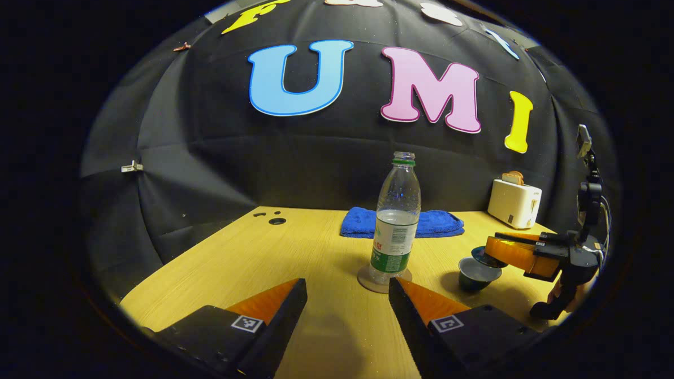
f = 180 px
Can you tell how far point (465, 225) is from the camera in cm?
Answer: 46.3 cm
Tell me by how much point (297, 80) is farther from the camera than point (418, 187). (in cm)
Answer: 21.5 cm
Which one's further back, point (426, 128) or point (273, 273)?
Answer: point (426, 128)
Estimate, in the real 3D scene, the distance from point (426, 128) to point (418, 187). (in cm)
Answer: 36.3 cm
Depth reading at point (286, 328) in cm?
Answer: 8.3 cm
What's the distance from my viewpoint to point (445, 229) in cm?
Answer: 41.3 cm
